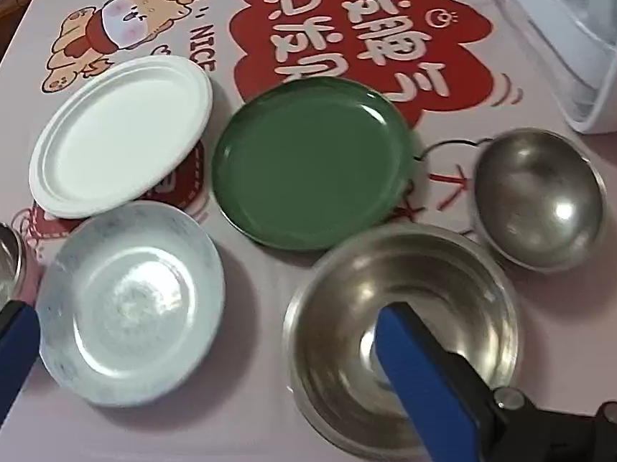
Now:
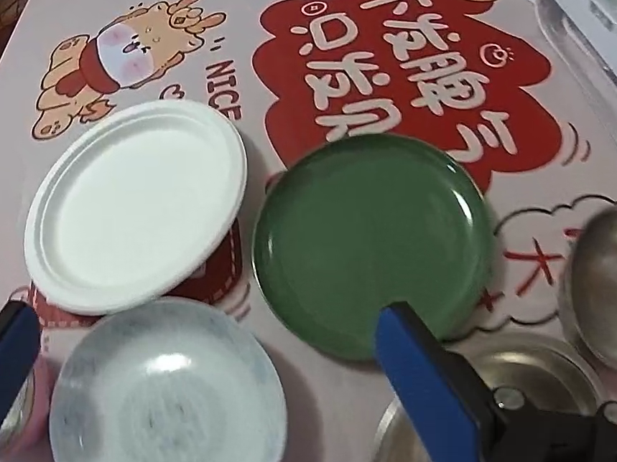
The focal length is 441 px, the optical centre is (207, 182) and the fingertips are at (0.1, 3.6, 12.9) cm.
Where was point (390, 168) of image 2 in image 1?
[325, 103]
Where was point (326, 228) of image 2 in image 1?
[271, 151]
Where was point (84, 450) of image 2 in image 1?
[61, 333]
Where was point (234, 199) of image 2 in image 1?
[197, 127]
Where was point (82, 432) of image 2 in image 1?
[61, 317]
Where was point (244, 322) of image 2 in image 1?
[203, 224]
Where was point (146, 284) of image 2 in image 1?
[123, 194]
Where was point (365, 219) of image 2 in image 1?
[304, 144]
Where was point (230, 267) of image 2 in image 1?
[194, 183]
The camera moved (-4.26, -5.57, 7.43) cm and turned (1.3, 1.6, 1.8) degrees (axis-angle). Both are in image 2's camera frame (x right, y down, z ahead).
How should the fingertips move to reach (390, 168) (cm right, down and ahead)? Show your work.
Same point in image 1: (325, 103)
Lens distortion: too large to triangulate
Depth: about 32.0 cm
Right of the camera: about 14.1 cm
Down from the camera: about -1.1 cm
From the fingertips = (right, down, depth) - fingertips = (14.1, -1.1, 32.0) - (0.1, 3.6, 12.9) = (14.0, -4.7, 19.1) cm
If I closed now, would that point be between the fingertips? no
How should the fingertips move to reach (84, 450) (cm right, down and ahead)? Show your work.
Same point in image 1: (61, 333)
Lens distortion: too large to triangulate
Depth: about 28.0 cm
Right of the camera: about -9.4 cm
Down from the camera: about 20.3 cm
From the fingertips = (right, down, depth) - fingertips = (-9.4, 20.3, 28.0) - (0.1, 3.6, 12.9) = (-9.5, 16.7, 15.1) cm
If I closed now, would that point be between the fingertips? no
